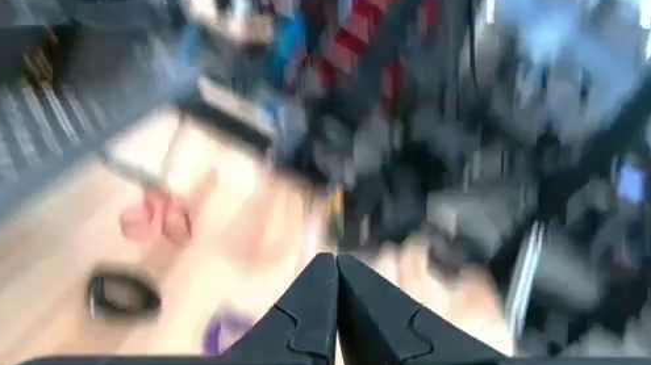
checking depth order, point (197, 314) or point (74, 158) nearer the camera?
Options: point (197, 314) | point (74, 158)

point (74, 158)

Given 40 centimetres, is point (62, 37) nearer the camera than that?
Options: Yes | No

Yes

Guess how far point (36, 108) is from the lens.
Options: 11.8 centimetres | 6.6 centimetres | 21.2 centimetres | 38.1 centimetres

21.2 centimetres

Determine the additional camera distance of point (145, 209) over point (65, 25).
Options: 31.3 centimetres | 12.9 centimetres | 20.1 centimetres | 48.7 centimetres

20.1 centimetres

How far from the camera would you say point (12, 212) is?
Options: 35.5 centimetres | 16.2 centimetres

16.2 centimetres

